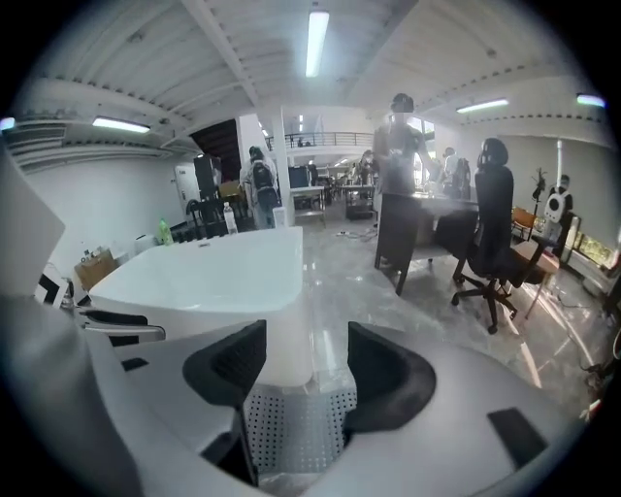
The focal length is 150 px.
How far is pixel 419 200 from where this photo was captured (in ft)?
2.412

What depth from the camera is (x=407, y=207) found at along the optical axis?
0.858 metres

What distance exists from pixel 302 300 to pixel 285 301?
0.196 ft

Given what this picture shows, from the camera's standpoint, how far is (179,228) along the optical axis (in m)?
3.539

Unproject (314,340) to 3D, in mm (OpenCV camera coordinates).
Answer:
(49, 534, 797)

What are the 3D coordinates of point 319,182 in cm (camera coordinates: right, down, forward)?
(35.2, -188.1, 376.4)

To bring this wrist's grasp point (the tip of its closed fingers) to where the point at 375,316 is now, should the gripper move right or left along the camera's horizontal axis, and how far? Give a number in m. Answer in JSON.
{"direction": "right", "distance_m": 0.477}

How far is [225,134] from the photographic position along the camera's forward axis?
284.8 centimetres

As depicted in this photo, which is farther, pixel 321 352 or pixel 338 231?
pixel 338 231

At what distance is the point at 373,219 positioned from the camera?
321.0 centimetres

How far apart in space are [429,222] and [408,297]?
647 millimetres

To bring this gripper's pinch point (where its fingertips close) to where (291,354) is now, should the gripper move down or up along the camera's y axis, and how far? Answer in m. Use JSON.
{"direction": "down", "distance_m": 0.299}

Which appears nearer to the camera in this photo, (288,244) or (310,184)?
(288,244)

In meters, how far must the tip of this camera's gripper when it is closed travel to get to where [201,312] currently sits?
0.366

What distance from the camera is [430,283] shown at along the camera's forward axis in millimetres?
1085

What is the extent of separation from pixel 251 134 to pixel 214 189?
1.831m

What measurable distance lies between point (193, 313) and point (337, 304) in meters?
0.933

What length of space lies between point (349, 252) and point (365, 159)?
386.3cm

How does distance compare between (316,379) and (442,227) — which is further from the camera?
(442,227)

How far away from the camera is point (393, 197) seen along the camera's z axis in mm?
979

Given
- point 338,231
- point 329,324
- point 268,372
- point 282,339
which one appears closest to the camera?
point 282,339

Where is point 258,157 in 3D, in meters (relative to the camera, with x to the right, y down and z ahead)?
(-0.719, -1.395, 1.917)

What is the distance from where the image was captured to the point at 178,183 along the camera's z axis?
3.453 m

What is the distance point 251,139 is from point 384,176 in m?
3.756

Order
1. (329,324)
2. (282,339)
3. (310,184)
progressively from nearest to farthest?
(282,339) → (329,324) → (310,184)

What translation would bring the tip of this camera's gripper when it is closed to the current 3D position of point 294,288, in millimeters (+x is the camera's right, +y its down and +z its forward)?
(-27, 53, 296)

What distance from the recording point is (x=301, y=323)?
16.43 inches
